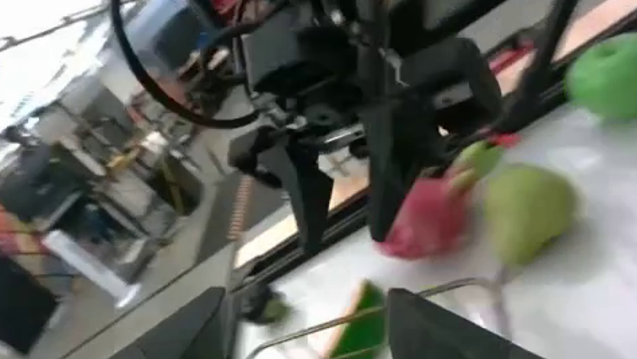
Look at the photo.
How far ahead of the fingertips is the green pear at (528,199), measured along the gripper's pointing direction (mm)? About 274 mm.
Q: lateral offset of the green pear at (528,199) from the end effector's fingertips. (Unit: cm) Right: 22.0 cm.
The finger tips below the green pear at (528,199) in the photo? Yes.
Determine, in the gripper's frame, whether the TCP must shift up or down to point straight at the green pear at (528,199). Down.
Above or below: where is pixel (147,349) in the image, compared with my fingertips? Below.
